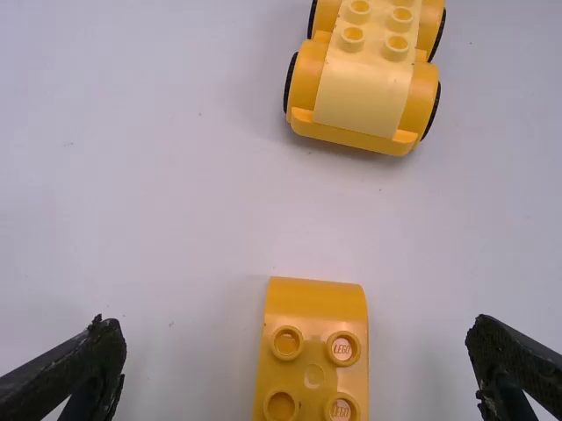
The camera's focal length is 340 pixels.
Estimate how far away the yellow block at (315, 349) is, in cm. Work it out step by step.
True size ≈ 3.1 cm
Opposite edges: (260, 349), (368, 349)
Size in the image = 368 - 260 = 108 px
Depth = focal length · true size / size in the image = 340 · 3.1 / 108 = 9.8 cm
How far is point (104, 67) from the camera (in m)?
0.17
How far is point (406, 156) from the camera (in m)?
0.15
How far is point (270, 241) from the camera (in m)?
0.14
